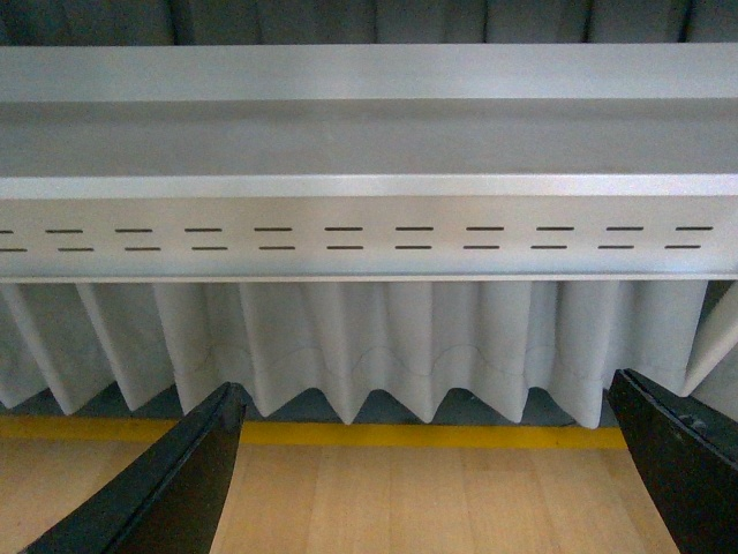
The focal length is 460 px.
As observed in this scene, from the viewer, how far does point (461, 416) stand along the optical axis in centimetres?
87.0

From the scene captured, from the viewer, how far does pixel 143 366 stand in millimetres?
754

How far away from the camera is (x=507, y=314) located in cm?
70.0

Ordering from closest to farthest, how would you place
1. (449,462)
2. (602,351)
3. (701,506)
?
(701,506) < (602,351) < (449,462)

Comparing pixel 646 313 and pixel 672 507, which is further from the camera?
pixel 646 313

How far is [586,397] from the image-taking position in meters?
0.690

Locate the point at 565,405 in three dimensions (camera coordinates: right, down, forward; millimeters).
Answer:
(308, 193, 718)

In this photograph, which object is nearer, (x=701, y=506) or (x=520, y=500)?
(x=701, y=506)

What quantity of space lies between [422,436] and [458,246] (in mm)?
420

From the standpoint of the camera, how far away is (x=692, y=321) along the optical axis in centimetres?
67.9

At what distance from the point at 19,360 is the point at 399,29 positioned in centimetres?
76.5

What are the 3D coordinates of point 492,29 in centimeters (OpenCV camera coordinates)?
(13.6, -27.8, 50.1)

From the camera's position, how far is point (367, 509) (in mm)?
716

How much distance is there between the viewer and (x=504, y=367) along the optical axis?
0.705 meters

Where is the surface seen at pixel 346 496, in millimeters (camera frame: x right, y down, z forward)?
(-37, 346, 739)

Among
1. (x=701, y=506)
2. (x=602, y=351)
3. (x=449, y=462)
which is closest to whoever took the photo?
(x=701, y=506)

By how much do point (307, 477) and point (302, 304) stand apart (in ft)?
1.004

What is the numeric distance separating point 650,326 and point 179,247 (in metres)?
0.679

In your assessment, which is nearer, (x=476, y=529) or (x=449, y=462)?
(x=476, y=529)

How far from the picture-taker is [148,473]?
70 mm

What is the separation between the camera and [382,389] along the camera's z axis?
791 mm

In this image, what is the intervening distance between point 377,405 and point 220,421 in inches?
31.61
